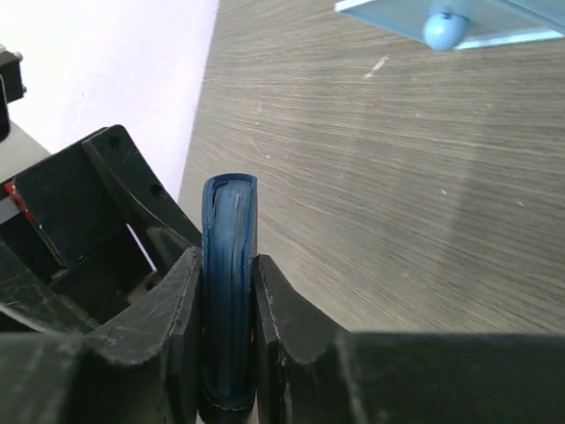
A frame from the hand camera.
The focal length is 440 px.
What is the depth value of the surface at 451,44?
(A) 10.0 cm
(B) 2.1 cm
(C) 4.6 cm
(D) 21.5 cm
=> D
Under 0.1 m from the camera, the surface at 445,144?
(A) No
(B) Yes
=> A
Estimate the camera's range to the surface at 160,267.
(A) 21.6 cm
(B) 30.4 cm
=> A
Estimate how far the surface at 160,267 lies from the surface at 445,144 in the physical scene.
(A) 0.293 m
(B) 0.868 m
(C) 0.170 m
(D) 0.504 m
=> C
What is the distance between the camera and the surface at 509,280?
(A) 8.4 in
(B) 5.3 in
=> A
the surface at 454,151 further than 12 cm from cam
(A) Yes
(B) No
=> A
